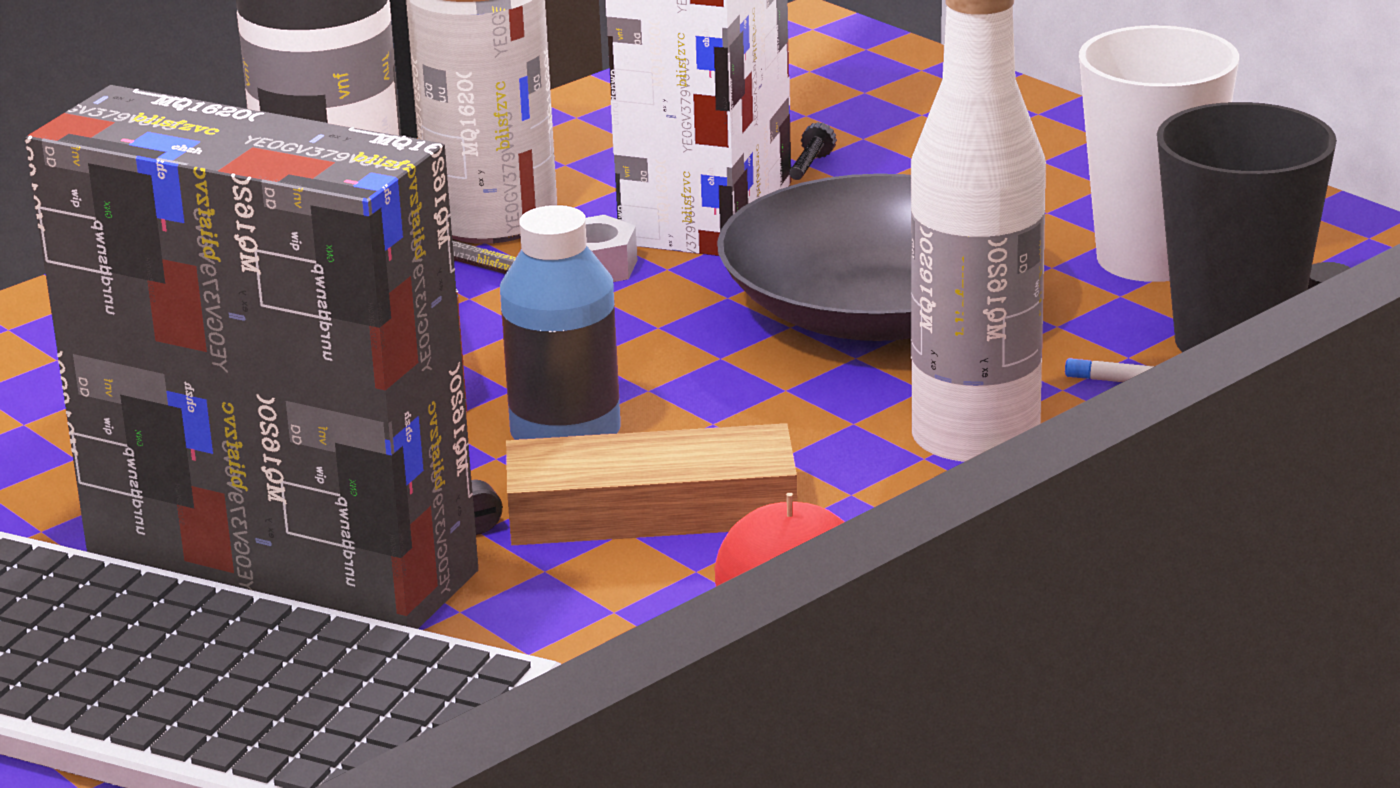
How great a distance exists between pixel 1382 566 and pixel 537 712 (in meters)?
0.303

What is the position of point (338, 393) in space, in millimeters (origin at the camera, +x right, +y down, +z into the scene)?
(-148, 0, 1279)

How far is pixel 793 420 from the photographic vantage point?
1.481 m

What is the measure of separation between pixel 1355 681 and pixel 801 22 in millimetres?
1091

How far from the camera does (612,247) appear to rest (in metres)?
1.608

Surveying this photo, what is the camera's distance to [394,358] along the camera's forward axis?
1.269 meters

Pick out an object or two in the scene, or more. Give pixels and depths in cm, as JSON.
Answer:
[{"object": "box", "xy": [260, 349], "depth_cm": 128.8}, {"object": "bolt", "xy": [814, 147], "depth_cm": 172.9}]

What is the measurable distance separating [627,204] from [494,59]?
0.105 m

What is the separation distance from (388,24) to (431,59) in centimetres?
5.2

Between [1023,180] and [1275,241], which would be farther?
[1275,241]

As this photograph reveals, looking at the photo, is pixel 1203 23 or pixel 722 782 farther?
pixel 1203 23

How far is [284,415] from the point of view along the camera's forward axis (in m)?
1.298

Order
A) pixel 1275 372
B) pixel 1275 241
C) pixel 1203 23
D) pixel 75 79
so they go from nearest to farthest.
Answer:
pixel 1275 372 → pixel 1275 241 → pixel 1203 23 → pixel 75 79

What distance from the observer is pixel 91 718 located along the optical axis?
1.250 meters

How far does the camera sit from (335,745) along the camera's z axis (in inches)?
48.32

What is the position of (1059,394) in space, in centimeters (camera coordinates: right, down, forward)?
(17.2, 0.0, 149.5)

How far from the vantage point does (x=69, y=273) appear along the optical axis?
1318 mm

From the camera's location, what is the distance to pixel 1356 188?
6.076 feet
